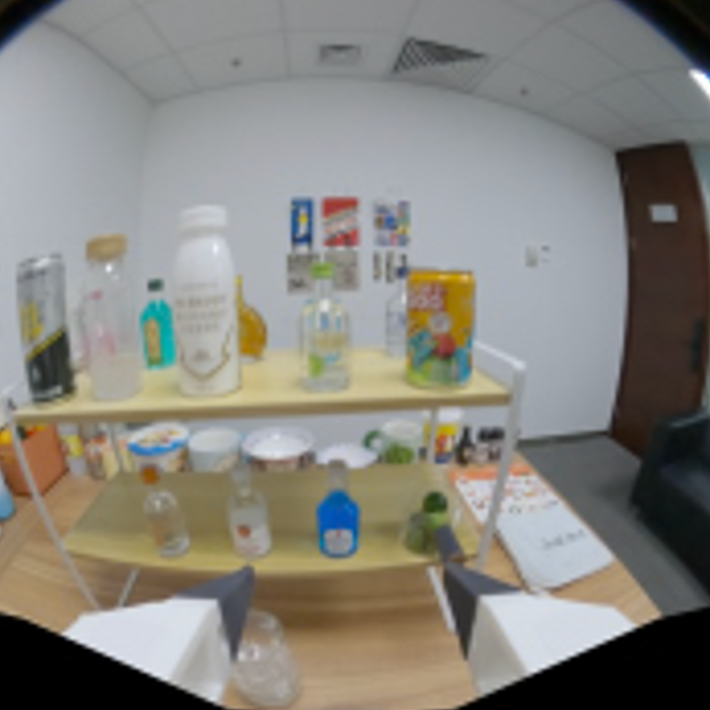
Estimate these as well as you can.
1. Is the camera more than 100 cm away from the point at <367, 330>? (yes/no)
yes
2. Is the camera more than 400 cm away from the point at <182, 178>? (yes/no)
no
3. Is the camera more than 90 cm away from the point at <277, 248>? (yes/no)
yes
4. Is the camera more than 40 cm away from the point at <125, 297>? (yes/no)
no
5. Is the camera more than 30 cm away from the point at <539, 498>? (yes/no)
yes
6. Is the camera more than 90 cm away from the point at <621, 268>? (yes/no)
yes
